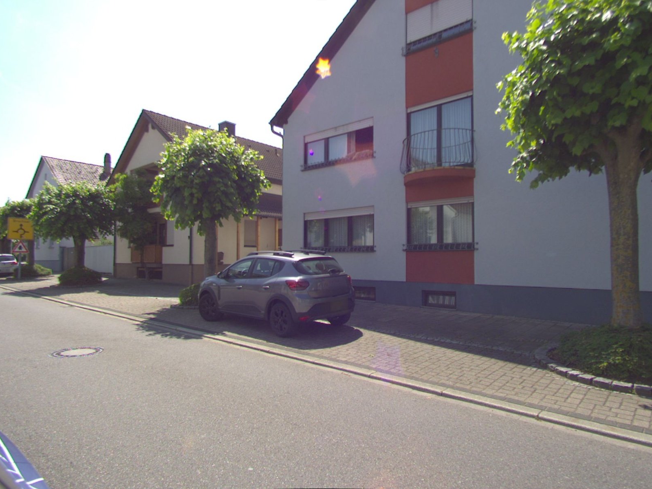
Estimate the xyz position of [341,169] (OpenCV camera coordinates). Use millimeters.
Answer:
(497, -2340, 13003)

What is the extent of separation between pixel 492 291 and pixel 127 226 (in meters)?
17.9

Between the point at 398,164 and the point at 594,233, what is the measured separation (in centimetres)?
513

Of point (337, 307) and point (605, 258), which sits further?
point (605, 258)

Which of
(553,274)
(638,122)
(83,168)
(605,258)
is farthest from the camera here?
(83,168)

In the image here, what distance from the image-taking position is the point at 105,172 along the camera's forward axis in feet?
122

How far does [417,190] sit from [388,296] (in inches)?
119

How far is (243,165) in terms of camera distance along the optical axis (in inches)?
508

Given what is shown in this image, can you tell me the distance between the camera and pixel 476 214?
10.1 m

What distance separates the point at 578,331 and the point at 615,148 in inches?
176

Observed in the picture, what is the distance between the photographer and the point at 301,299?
23.8ft

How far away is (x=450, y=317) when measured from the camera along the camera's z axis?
10.1 metres

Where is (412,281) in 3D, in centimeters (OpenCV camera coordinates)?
(239, 100, 1122)

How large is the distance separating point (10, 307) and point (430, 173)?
13737 millimetres

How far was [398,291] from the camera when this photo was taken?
37.8 ft

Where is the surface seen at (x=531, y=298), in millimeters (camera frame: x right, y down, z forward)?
(4674, 1191, 9266)

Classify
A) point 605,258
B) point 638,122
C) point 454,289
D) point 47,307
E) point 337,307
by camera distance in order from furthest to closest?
1. point 47,307
2. point 454,289
3. point 605,258
4. point 337,307
5. point 638,122

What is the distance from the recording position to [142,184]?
803 inches

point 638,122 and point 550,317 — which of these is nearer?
point 638,122

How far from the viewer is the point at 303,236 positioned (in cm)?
1401

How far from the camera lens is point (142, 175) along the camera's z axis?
71.4 ft

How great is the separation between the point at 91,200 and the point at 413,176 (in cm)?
1627

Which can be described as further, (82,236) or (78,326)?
(82,236)
